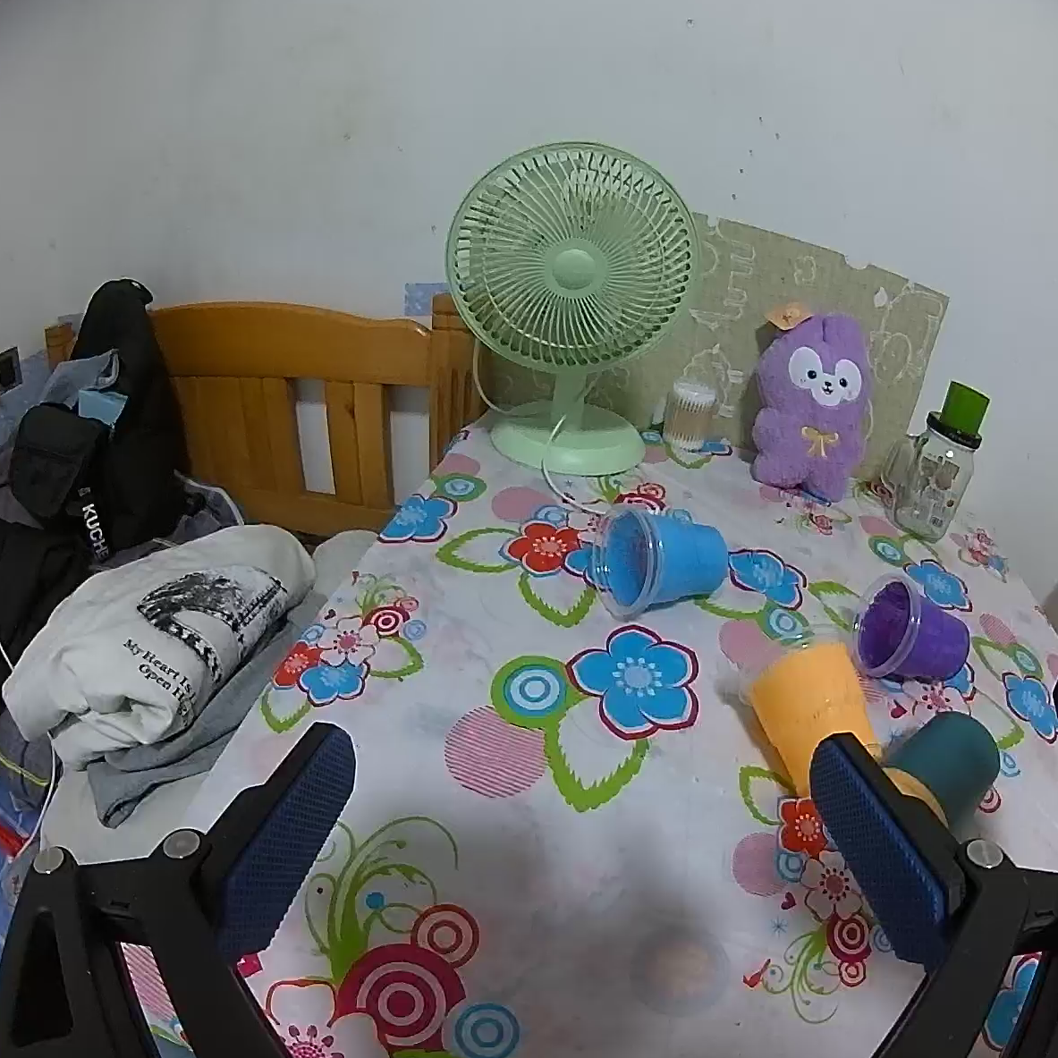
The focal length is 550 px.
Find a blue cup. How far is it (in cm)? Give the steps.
Pixel: (650, 562)
Endpoints: (646, 609), (671, 517)
Size in the image = sqrt((671 - 646)**2 + (609 - 517)**2) = 95 px
Physical size ~ 6.5 cm
Depth = focal length * physical size / size in the image = 550 * 6.5 / 95 = 37.6 cm
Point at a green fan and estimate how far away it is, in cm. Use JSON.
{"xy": [571, 258], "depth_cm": 39.2}
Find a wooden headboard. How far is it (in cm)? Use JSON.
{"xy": [238, 359], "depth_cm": 65.5}
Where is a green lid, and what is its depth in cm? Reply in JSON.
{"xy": [963, 408], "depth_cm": 47.8}
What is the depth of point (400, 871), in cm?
22.1
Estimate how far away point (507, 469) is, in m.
0.55
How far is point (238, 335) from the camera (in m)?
0.63
